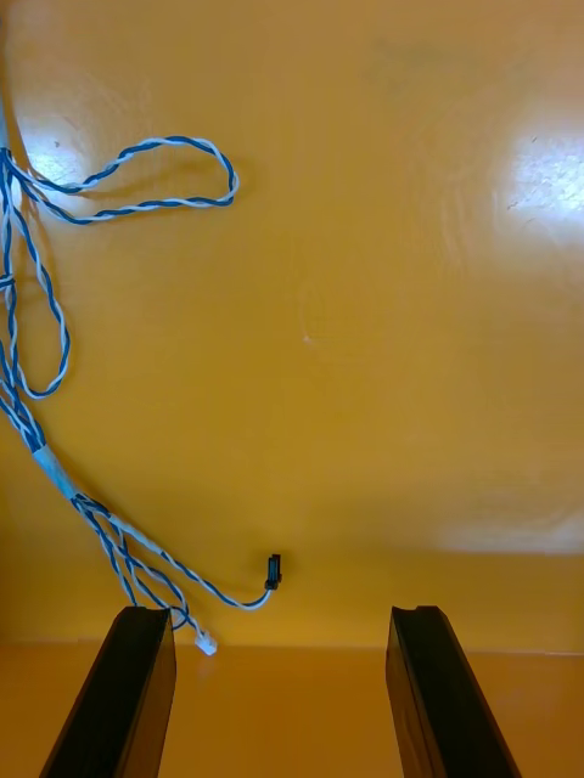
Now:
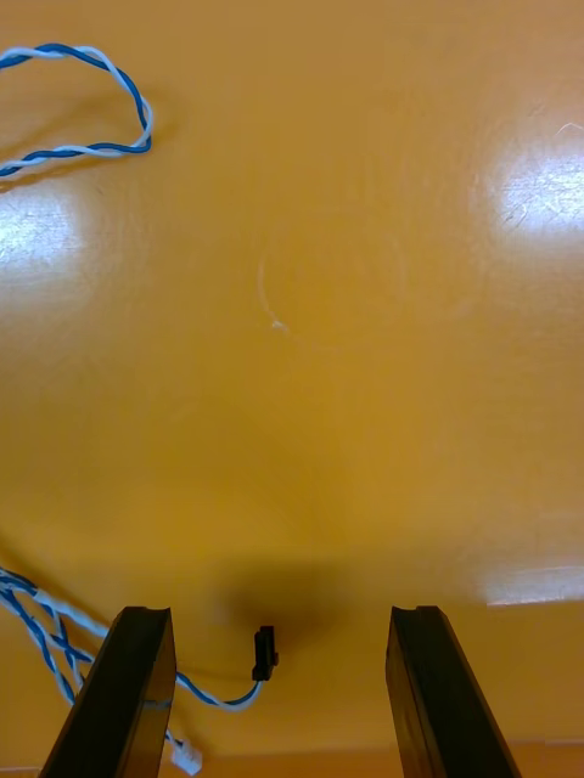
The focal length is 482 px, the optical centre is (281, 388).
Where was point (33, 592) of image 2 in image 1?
[108, 515]
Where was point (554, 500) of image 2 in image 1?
[491, 481]
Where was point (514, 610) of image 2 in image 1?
[454, 557]
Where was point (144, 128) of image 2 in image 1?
[230, 190]
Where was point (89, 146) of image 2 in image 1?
[188, 199]
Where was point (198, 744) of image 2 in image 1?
[215, 635]
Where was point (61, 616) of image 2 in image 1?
[124, 535]
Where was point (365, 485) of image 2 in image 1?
[358, 458]
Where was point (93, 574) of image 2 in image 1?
[152, 505]
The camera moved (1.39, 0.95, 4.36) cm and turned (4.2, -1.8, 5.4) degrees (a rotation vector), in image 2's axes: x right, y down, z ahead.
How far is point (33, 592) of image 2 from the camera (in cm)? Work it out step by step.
Same point in image 1: (108, 515)
Lens distortion: small
Corrected for the turn = (108, 515) rotated by (-4.2, 1.8, -5.4) degrees = (136, 567)
Shift in x = 136 - 33 = 103 px
Pixels from centre = 136 - 281 = -145 px
Depth = (focal length * move right - pixels from centre * move ahead) / shift = (482 * 1.39 - (-145) * 4.36) / 103 = (669.98 - (-632.2)) / 103 = 1302.18 / 103 = 12.6 cm
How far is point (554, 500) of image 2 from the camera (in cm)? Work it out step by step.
Same point in image 1: (491, 481)
Lens distortion: small
Corrected for the turn = (491, 481) rotated by (-4.2, 1.8, -5.4) degrees = (523, 498)
Shift in x = 523 - 554 = -31 px
Pixels from centre = 523 - 281 = 242 px
Depth = (focal length * move right - pixels from centre * move ahead) / shift = (482 * 1.39 - 242 * 4.36) / (-31) = (669.98 - 1055.12) / (-31) = -385.14 / (-31) = 12.4 cm
